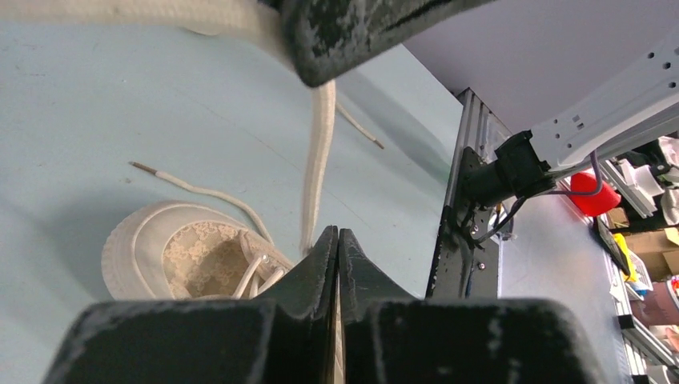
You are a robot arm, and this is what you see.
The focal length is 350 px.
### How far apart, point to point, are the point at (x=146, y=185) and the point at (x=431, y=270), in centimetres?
Approximately 33.7 centimetres.

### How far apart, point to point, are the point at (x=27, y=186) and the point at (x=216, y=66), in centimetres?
Approximately 21.3 centimetres.

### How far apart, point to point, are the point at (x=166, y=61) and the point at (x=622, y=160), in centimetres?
Approximately 153.7 centimetres.

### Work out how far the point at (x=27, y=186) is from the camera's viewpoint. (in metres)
Approximately 0.235 metres.

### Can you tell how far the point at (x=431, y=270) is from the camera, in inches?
Approximately 17.4 inches.

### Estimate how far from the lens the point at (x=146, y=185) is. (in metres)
Approximately 0.281 metres.

